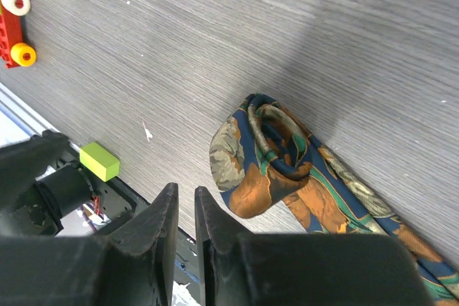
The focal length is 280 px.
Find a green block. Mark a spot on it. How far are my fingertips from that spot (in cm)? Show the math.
Where the fingertips would meet: pixel (185, 190), depth ≈ 14.9 cm
Green block: pixel (97, 159), depth ≈ 35.1 cm
Forward = object depth − fingertip depth = 35.1 − 14.9 = 20.2 cm
Right of the fingertips ≈ -11.6 cm
Down from the fingertips ≈ -1.4 cm
Straight-line distance = √(forward² + right² + down²) = √(20.2² + (-11.6)² + (-1.4)²) = 23.3 cm
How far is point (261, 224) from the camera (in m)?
0.265
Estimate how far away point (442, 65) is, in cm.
14.4
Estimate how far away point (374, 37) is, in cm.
15.5
